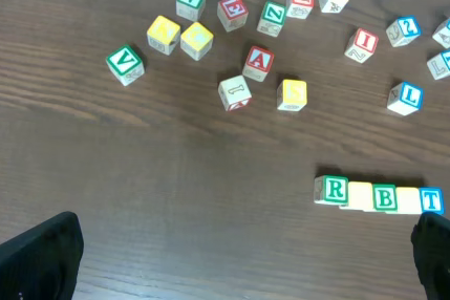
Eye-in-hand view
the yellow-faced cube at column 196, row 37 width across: 1.5 inches.
